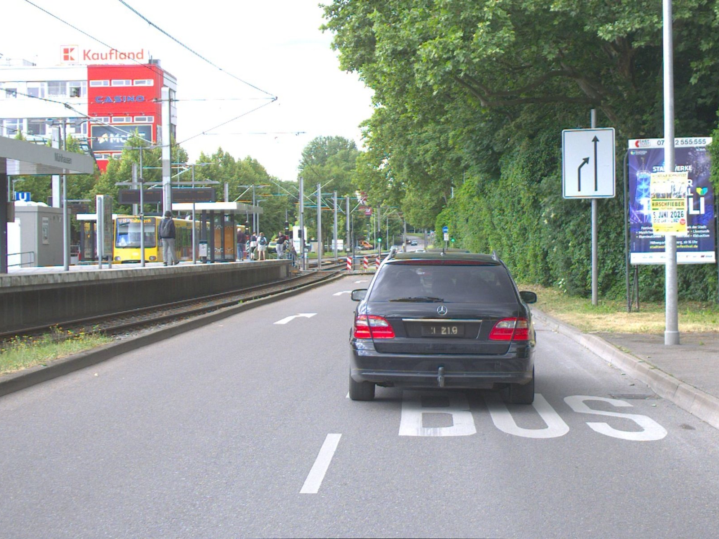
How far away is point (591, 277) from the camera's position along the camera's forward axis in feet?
130

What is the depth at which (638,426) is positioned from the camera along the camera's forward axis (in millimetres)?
13407

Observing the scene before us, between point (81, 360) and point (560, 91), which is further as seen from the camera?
point (560, 91)

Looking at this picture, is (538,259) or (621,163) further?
(538,259)

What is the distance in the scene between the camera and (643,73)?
3820cm

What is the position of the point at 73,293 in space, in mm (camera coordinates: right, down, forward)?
(-6634, 551, 35759)

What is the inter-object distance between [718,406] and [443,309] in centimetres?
265

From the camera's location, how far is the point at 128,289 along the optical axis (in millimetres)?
41428

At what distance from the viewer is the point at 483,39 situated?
33359 mm

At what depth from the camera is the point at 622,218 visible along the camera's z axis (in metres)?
38.3

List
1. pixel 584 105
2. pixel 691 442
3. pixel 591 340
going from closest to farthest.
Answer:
pixel 691 442
pixel 591 340
pixel 584 105

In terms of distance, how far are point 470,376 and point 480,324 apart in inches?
19.1

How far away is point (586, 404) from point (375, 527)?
7234 millimetres

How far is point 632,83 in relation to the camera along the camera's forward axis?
3712cm

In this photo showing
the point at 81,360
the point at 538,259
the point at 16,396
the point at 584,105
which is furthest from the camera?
the point at 538,259

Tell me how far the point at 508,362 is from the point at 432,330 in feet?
2.38

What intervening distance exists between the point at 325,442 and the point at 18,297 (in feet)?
67.3

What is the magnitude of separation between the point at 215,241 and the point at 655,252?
37.0 meters

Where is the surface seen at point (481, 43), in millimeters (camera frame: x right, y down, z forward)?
(2610, -4814, 33047)

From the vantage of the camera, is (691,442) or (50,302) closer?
(691,442)

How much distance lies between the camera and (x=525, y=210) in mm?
52529

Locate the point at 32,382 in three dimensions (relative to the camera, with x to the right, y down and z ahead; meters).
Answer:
(-3.35, 1.15, 15.79)

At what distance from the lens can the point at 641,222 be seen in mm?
32778
